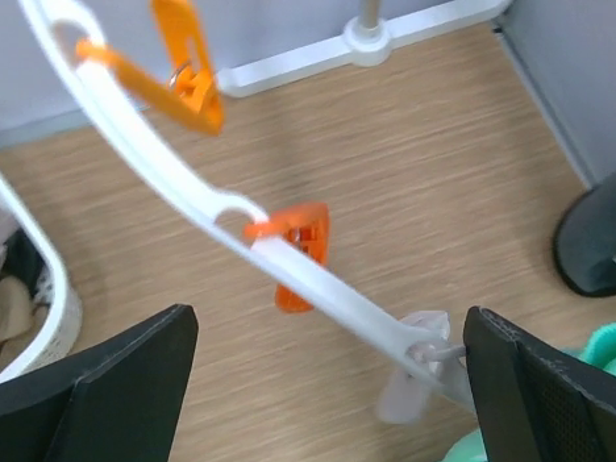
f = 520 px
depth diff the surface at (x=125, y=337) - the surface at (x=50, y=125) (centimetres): -52.1
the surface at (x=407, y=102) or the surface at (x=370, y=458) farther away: surface at (x=407, y=102)
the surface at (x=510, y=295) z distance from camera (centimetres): 49.8
